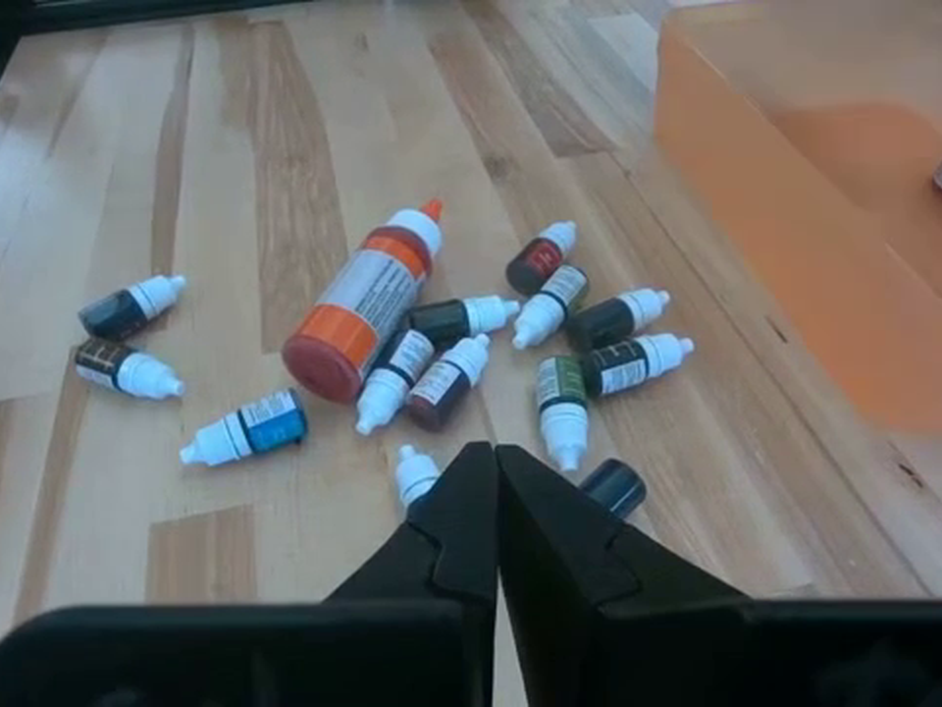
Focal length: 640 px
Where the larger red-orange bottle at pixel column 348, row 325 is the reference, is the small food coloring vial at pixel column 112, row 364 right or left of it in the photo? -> left
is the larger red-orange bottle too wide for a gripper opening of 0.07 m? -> nope
